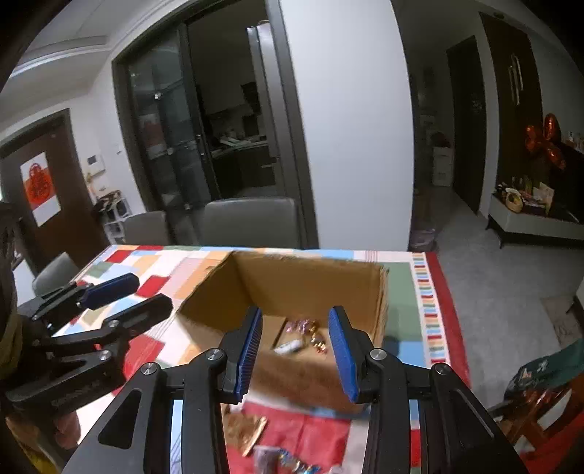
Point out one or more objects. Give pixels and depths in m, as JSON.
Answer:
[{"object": "white snack packet", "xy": [290, 346], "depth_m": 0.338}]

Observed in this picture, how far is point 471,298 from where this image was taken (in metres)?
1.14

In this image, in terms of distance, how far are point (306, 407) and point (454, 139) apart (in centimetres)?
353.7

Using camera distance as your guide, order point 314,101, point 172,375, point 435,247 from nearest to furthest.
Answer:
point 172,375 < point 314,101 < point 435,247

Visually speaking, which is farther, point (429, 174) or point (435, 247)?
point (429, 174)

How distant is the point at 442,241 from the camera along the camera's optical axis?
1703mm

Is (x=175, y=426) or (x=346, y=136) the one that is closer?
(x=175, y=426)

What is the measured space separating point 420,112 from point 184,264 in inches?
151.97

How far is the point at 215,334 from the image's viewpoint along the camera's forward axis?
211mm

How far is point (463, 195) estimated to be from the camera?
7.622 ft

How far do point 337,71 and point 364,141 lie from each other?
42.0cm

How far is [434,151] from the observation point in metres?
2.53

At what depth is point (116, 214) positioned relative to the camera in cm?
165.7

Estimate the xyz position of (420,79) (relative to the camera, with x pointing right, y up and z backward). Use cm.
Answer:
(194.1, 267.1, -231.1)

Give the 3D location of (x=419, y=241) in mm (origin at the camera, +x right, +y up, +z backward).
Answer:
(901, 73, -1461)

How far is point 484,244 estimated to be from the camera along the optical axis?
1.54 meters

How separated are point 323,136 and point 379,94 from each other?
393 mm

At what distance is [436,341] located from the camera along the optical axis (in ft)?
1.00
